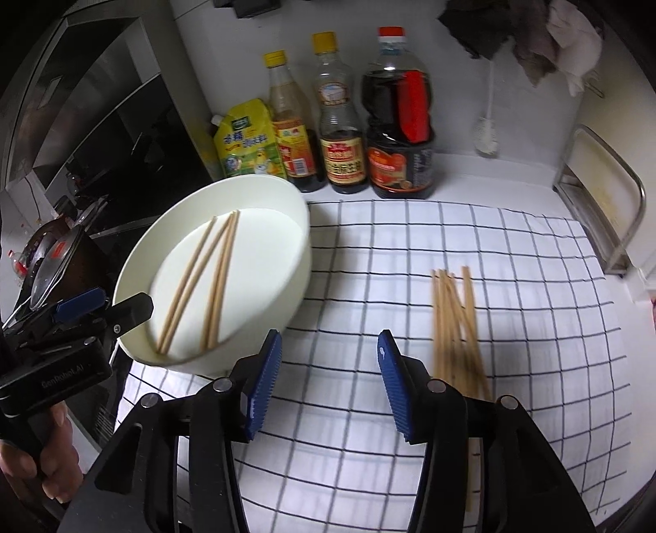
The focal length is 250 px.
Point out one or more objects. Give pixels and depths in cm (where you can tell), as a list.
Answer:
- metal rack [603, 197]
- plate [286, 287]: 21.0 cm

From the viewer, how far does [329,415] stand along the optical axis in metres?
0.212

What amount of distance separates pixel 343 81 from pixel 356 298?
0.275 metres

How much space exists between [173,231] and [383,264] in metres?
0.333

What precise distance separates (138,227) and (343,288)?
57.7cm

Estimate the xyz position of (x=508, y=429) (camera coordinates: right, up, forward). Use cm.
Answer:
(5.4, -4.5, 5.2)

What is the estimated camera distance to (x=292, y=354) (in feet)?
0.835

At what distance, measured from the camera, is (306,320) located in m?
0.274

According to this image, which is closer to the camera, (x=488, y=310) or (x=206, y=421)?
(x=206, y=421)

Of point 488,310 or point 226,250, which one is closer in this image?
point 488,310

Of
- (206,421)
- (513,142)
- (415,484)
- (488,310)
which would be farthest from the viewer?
(513,142)

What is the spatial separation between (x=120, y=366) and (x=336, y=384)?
339 millimetres

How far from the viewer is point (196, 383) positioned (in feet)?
0.811

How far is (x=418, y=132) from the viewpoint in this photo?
26.1 centimetres

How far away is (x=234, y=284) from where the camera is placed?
0.294 meters

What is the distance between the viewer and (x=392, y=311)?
0.860 ft

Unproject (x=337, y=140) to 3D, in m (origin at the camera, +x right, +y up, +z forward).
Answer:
(0.011, 0.195, 0.316)

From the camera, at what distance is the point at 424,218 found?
0.314 metres
